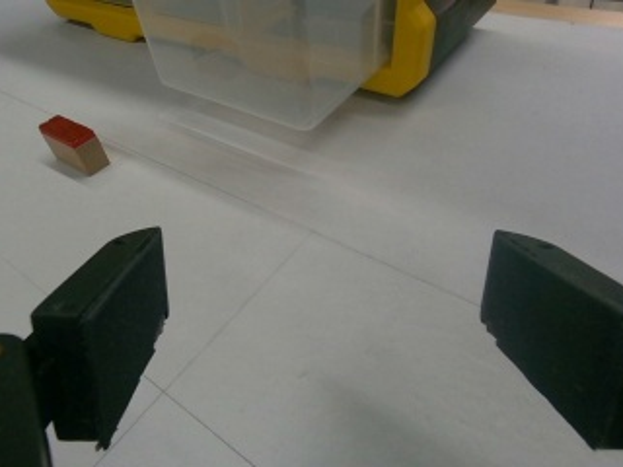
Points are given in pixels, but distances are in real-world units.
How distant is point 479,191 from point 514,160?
34 mm

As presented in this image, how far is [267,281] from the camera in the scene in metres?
0.179

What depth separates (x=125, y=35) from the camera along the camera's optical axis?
14.46 inches

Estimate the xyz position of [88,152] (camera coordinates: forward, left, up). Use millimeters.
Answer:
(227, 124, 45)

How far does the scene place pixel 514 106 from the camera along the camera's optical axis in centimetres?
26.3

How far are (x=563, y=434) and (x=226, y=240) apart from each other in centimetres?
14.5

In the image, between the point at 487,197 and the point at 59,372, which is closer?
the point at 59,372

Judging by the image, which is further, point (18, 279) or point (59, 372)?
point (18, 279)

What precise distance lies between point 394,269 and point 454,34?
176 mm

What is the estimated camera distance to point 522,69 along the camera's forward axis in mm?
294

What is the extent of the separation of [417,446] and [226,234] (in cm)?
11.8

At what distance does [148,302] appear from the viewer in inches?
3.29

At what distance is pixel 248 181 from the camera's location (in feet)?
0.739

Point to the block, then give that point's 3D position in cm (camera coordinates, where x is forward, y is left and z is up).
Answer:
(74, 143), at (22.0, 12.8, 4.9)

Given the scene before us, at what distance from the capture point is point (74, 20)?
41.9 cm

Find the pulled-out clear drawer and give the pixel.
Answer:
(263,53)

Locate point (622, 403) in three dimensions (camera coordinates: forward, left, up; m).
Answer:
(0.069, -0.048, -0.027)

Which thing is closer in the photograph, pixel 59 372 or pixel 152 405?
pixel 59 372

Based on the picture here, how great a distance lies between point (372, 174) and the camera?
225 mm
